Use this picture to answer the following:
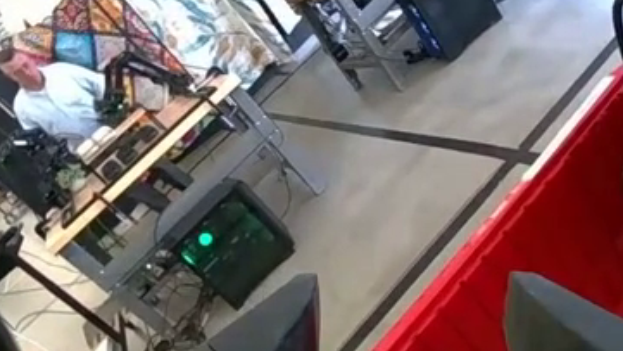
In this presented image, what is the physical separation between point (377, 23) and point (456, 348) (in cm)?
342.8

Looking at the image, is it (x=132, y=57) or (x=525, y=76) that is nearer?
(x=525, y=76)

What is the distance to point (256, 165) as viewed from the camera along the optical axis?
346.3 centimetres

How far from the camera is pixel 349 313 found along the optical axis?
2281 mm

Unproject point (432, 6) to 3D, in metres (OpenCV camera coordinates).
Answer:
(0.745, -1.032, 3.404)

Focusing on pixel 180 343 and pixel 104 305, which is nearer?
pixel 180 343

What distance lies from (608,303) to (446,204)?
1863 mm

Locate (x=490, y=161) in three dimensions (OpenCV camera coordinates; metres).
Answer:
(0.797, -0.061, 2.415)

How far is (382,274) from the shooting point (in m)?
2.331

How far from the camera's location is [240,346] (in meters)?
0.074

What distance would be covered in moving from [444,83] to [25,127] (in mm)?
2450

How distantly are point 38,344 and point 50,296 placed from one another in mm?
290

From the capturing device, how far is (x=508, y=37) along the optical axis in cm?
325.0

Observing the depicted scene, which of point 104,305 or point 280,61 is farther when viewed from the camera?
point 280,61

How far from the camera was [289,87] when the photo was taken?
542.5cm

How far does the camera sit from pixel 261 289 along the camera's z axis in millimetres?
2946

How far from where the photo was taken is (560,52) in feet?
8.989

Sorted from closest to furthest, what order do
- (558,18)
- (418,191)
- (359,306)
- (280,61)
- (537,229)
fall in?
(537,229)
(359,306)
(418,191)
(558,18)
(280,61)

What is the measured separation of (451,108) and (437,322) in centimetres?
269.4

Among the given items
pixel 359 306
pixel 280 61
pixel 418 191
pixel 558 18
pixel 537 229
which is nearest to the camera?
pixel 537 229

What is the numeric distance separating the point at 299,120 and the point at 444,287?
412.1cm

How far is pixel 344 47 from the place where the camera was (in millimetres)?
4208

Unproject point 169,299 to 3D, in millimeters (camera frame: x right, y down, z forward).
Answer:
(-792, 707, 3226)
